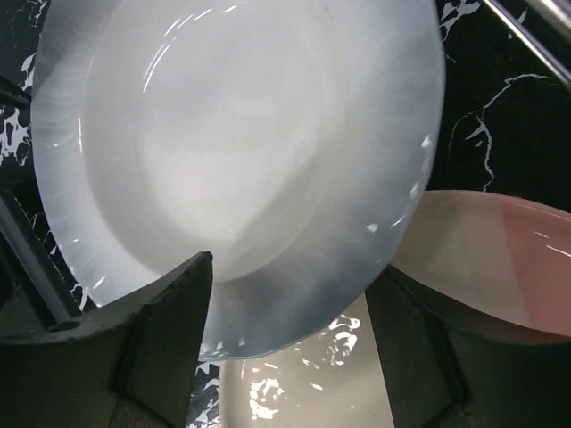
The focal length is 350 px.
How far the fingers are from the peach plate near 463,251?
3 in, roughly.
